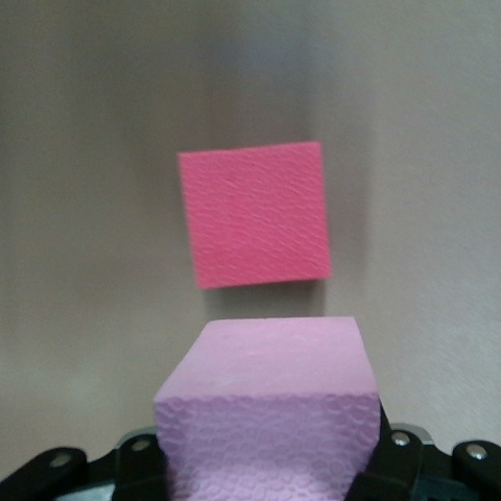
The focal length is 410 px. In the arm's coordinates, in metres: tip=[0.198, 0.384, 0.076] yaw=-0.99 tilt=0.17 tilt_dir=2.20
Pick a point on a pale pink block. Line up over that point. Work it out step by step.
Pale pink block: at (269, 397)
Where the gripper would land: (281, 399)
Error right in the image ≈ 0.010 m (measured in the arm's xy plane; from this camera angle, the point appears left of the landing spot)
Error up in the image ≈ 0.027 m
Image right, in the arm's axes = (cos(yaw), sin(yaw)) = (cos(-0.99), sin(-0.99)) = (0.549, -0.836)
Image up, in the arm's axes = (-sin(yaw), cos(yaw)) = (0.836, 0.549)
Move = error right × image right + error up × image up = 0.010 × (0.549, -0.836) + 0.027 × (0.836, 0.549) = (0.028, 0.006) m
Target = tip + move = (0.198, 0.384) + (0.028, 0.006) = (0.226, 0.390) m
Length of the move = √(0.028² + 0.006²) = 0.029 m
Lined up before the move (within 0.02 m)? 0.029 ≥ 0.02, so no
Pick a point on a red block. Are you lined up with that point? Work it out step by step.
Red block: at (255, 214)
Where the gripper would land: (281, 399)
Error right in the image ≈ -0.013 m
Error up in the image ≈ 0.075 m
Image right, in the arm's axes = (cos(yaw), sin(yaw)) = (cos(-0.99), sin(-0.99)) = (0.549, -0.836)
Image up, in the arm's axes = (-sin(yaw), cos(yaw)) = (0.836, 0.549)
Move = error right × image right + error up × image up = -0.013 × (0.549, -0.836) + 0.075 × (0.836, 0.549) = (0.056, 0.052) m
Target = tip + move = (0.198, 0.384) + (0.056, 0.052) = (0.254, 0.436) m
Length of the move = √(0.056² + 0.052²) = 0.076 m
Lined up (within 0.02 m)? 0.076 ≥ 0.02, so no
